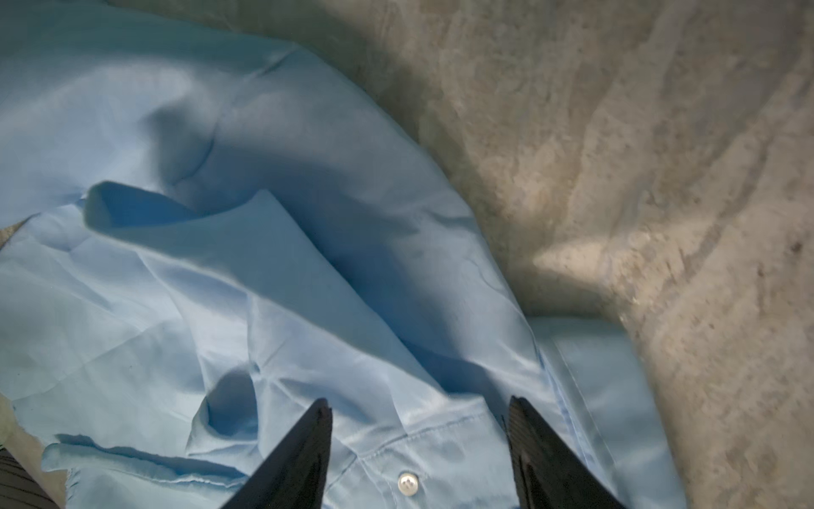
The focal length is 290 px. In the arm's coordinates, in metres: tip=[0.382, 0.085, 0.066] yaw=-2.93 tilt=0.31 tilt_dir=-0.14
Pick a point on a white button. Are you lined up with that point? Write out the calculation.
White button: pixel (408, 481)
Spot straight below the gripper: (438, 340)
Gap right in the image: about -0.014 m
Gap up in the image: about -0.082 m
Image right, in the arm's axes = (cos(yaw), sin(yaw)) = (cos(-2.93), sin(-2.93)) = (-0.978, -0.210)
Image up, in the arm's axes = (-sin(yaw), cos(yaw)) = (0.210, -0.978)
Move = gap right * image right + gap up * image up = -0.014 * (-0.978, -0.210) + (-0.082) * (0.210, -0.978) = (-0.004, 0.083) m
Target = tip + move = (0.382, 0.085) + (-0.004, 0.083) = (0.378, 0.168) m
Length of the move = sqrt((-0.004)^2 + 0.083^2) = 0.083 m
Lined up (within 0.02 m)? 0.083 >= 0.02, so no
